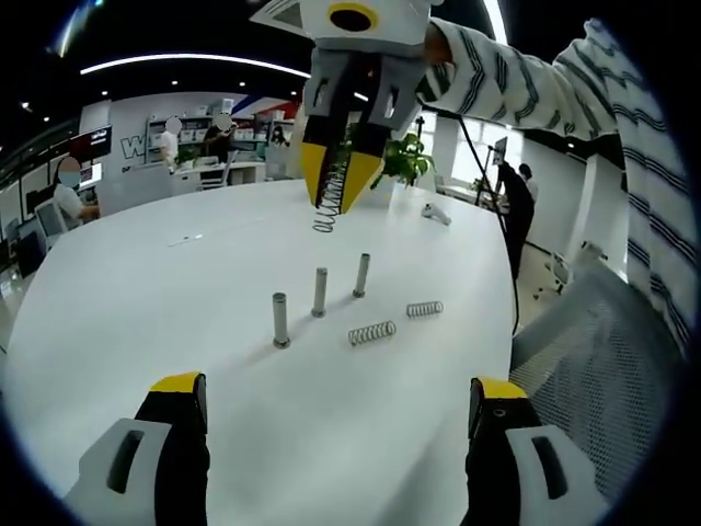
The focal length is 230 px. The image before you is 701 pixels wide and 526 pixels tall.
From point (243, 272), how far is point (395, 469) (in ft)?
1.039

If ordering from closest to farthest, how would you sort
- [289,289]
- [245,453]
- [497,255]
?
[245,453] < [289,289] < [497,255]

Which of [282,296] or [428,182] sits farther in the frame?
[428,182]

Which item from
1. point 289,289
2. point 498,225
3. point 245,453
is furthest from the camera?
point 498,225

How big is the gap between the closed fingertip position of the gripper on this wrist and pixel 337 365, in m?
0.095

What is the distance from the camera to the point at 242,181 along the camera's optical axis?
3373 mm

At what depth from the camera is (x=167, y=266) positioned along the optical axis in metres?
0.308

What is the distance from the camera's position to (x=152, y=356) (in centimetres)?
16.4

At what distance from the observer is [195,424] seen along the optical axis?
0.187 ft

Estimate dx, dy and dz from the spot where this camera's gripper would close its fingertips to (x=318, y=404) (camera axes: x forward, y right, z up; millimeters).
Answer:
(51, -25, -48)

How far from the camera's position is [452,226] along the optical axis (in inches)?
30.56

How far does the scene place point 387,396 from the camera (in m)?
0.180

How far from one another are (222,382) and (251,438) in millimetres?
59

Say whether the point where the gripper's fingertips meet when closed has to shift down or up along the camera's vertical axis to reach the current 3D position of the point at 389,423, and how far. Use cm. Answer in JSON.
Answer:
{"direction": "down", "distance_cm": 6.2}

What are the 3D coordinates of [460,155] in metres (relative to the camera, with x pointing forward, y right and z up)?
(4.575, 2.815, 2.874)

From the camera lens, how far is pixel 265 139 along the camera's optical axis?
13.345 ft

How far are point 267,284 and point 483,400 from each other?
0.949ft

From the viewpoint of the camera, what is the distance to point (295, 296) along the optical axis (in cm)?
29.4

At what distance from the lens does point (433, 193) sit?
1737 mm

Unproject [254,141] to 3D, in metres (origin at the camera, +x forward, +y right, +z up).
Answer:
(4.141, -1.930, 2.834)

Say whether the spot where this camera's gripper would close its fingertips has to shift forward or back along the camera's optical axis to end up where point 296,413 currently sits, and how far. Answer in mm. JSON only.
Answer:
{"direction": "forward", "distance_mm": 40}

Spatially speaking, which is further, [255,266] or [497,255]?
[497,255]

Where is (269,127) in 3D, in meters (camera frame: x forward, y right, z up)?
(3.914, -1.531, 3.005)

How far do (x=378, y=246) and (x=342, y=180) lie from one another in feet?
1.109

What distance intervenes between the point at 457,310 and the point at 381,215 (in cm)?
49.6

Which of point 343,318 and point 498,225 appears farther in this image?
point 498,225

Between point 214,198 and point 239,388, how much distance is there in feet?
2.706
